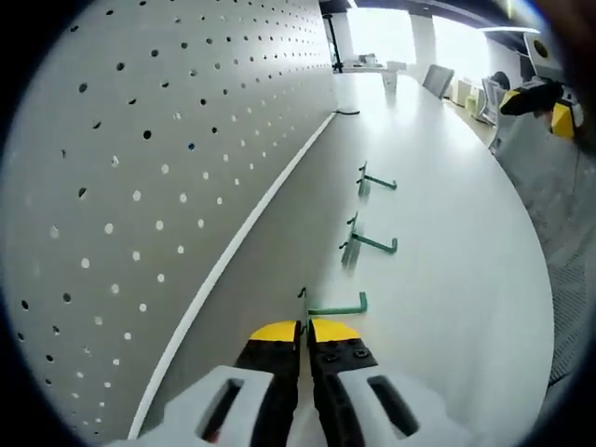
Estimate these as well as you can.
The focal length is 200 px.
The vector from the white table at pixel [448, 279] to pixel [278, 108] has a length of ten inches.
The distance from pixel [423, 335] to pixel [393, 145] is eleven inches.
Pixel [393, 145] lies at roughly ten inches from the camera.
